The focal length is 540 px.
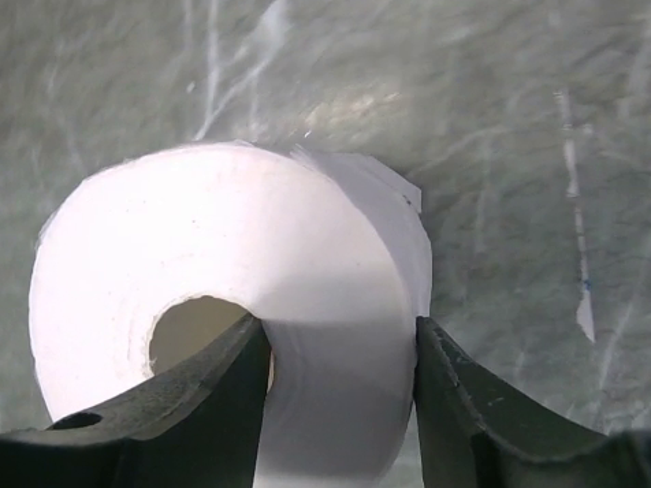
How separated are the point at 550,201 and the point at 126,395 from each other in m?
0.186

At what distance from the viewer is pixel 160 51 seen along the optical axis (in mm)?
246

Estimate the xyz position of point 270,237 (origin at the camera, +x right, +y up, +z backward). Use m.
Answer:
(-0.013, 0.002, -0.133)

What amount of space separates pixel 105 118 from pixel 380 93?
12.9 cm

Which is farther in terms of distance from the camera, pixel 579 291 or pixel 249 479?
pixel 579 291

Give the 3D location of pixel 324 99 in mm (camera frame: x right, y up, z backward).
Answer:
(0, 62, -233)

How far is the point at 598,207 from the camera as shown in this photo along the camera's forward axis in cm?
21.5

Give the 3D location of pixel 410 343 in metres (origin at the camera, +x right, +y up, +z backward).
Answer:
(0.022, -0.025, -0.133)

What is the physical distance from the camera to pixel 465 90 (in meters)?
0.220

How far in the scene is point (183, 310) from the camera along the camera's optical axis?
143 millimetres

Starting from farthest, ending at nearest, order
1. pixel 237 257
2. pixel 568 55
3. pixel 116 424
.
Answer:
pixel 568 55 > pixel 237 257 > pixel 116 424

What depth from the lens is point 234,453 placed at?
0.320ft

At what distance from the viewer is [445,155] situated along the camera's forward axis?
0.226 metres

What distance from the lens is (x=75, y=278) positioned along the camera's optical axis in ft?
0.474

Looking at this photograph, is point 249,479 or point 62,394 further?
point 62,394

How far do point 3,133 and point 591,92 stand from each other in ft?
0.885

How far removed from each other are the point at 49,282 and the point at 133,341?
0.028 meters

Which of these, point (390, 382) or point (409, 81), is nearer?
point (390, 382)

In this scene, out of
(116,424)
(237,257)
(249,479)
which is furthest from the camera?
(237,257)

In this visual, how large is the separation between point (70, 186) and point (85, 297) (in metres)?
0.143

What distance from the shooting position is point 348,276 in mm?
131

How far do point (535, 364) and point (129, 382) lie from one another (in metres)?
0.170

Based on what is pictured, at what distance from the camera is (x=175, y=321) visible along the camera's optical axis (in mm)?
144
